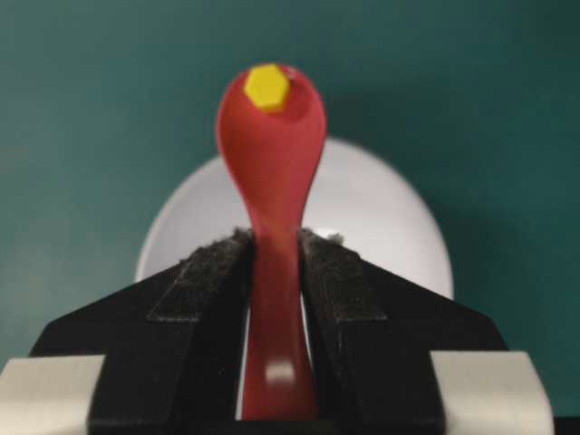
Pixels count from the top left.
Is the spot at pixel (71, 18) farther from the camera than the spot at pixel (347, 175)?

Yep

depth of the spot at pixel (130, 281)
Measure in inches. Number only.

14.2

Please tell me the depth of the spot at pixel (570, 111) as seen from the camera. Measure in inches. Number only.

14.0

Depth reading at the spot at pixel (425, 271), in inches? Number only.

11.5

